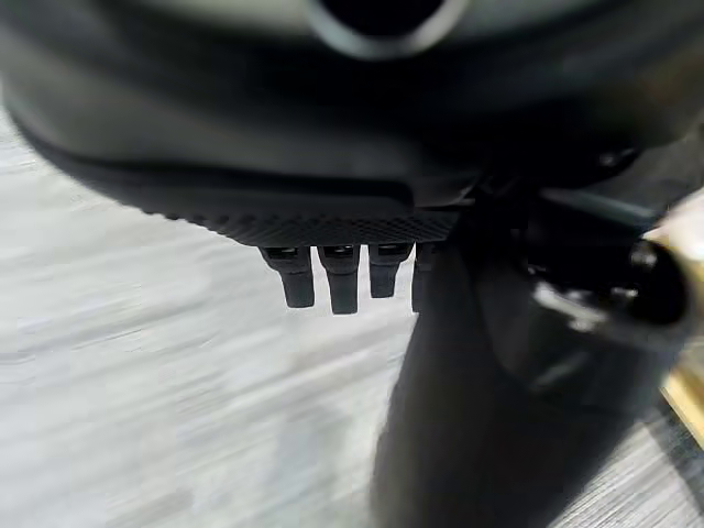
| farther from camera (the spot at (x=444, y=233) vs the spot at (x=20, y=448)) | The spot at (x=20, y=448). |
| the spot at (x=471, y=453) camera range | 7cm. |
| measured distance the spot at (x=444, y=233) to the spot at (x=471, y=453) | 5cm. |
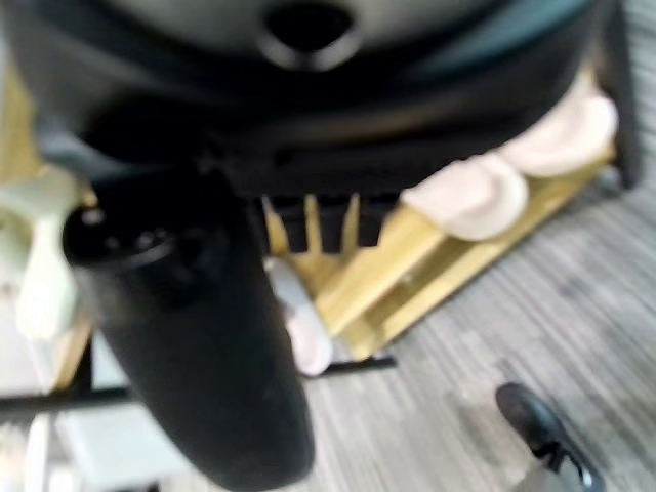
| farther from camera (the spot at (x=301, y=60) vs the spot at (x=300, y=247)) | The spot at (x=300, y=247). |
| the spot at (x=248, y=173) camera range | 6cm. |
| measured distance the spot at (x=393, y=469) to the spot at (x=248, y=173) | 91cm. |
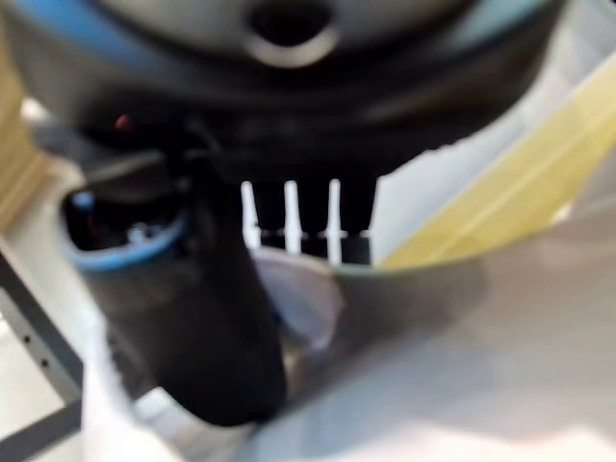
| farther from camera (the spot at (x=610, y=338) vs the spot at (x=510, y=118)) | The spot at (x=510, y=118). |
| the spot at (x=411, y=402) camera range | 7cm. |
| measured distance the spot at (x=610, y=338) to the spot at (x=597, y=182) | 10cm. |
